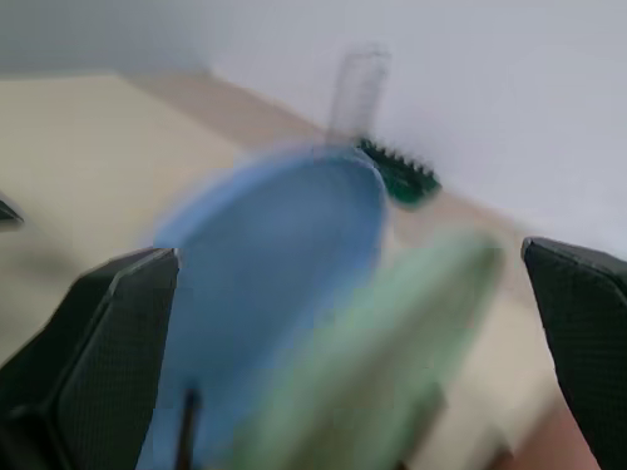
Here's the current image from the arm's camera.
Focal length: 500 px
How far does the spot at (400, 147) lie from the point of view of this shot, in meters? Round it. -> 0.76 meters
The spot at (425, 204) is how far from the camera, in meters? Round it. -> 0.68 meters
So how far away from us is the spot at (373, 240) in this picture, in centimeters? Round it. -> 31 centimeters
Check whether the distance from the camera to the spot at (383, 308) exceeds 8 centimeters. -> yes
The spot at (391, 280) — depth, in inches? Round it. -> 6 inches
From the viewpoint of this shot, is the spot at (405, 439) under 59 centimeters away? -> yes
